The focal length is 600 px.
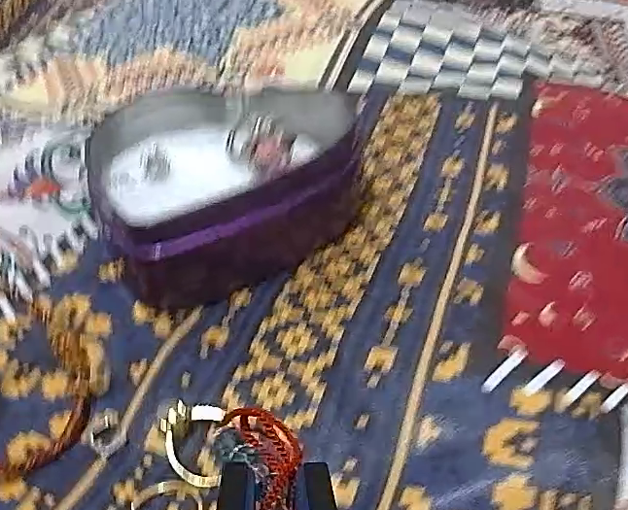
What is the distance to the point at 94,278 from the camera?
19.7 centimetres

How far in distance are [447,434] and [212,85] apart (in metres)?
0.219

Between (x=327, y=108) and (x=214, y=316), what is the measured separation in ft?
0.295

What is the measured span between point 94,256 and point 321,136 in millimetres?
91

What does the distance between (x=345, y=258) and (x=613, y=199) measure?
4.21 inches

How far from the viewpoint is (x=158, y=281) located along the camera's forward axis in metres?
0.173

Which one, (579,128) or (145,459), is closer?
(145,459)

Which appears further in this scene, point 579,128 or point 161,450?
point 579,128

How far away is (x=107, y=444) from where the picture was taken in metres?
0.143

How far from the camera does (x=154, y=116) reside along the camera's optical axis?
23.4 centimetres

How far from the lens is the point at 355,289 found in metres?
0.179

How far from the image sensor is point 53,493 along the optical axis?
129mm

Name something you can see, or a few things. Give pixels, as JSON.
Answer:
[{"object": "small ring", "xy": [105, 434]}, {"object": "red braided bracelet", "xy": [273, 461]}]

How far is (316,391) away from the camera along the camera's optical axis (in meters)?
0.149

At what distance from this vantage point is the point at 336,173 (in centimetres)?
19.2

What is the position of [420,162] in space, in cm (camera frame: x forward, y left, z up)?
(23.5, -4.2, 3.7)

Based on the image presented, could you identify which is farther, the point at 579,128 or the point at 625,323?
the point at 579,128

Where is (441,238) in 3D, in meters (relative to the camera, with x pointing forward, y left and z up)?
(0.196, -0.042, 0.006)
